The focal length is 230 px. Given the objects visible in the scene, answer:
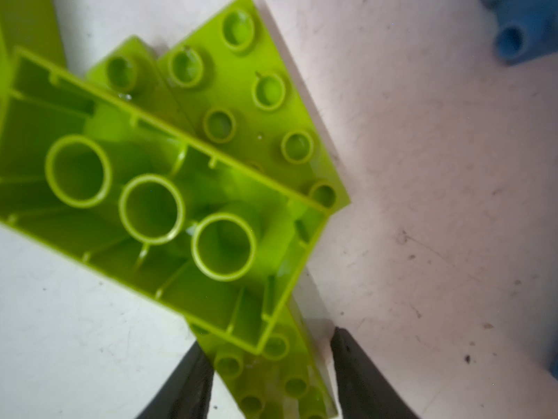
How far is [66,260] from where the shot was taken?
3.46 inches

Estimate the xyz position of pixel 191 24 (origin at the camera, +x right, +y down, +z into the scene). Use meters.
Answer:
(-0.027, -0.053, 0.071)

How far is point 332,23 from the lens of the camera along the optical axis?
7.2 centimetres

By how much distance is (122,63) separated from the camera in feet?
0.20

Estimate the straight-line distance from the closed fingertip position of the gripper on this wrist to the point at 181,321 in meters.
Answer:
0.04

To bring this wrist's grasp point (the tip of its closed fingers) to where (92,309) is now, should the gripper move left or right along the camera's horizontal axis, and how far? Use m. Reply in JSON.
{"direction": "left", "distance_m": 0.072}

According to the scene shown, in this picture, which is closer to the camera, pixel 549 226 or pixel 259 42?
pixel 259 42

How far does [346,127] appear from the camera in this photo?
80 mm

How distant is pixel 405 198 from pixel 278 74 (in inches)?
2.36

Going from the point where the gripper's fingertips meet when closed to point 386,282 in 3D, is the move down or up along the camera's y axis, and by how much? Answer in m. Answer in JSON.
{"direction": "up", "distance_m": 0.023}

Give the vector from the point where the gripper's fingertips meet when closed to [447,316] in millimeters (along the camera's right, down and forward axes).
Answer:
(74, -9, 5)

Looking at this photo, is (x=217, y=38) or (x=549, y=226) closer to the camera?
(x=217, y=38)

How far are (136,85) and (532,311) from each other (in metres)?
0.16

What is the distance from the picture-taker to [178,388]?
64 millimetres

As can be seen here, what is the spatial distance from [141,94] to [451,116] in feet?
0.32

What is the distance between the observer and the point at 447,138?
0.08 metres

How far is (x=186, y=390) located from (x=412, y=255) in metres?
0.09

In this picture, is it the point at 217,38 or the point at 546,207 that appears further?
the point at 546,207

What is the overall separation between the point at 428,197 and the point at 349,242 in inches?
1.25

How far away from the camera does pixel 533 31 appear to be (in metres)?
0.06

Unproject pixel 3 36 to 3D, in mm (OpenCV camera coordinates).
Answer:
(-67, -39, 54)

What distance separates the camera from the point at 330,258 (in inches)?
3.59

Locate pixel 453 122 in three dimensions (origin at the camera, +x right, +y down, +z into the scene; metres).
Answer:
(0.059, -0.027, 0.081)

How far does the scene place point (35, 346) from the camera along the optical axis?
96 millimetres

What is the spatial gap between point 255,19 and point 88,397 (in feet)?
0.51
